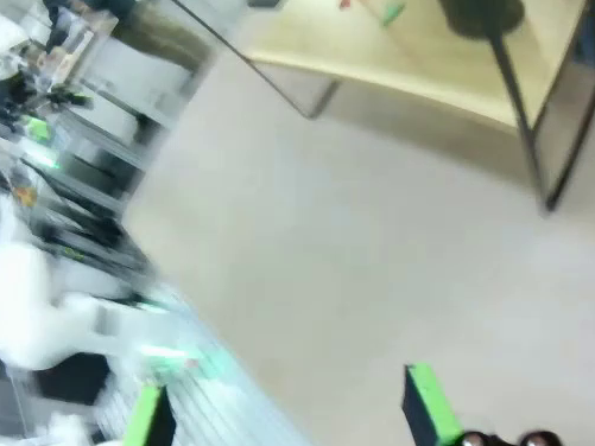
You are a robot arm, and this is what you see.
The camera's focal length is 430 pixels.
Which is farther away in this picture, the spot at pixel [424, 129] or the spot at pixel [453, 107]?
The spot at pixel [424, 129] is farther.
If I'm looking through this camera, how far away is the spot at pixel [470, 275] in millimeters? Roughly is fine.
The depth is 441 mm.
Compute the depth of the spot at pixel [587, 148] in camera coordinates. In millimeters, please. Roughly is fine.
401 mm or so.
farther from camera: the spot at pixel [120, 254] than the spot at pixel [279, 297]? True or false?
True
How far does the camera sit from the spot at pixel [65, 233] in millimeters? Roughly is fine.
The spot at pixel [65, 233] sits about 2024 mm away.
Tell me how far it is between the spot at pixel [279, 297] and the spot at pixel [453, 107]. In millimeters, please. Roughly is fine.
The distance is about 360 mm.
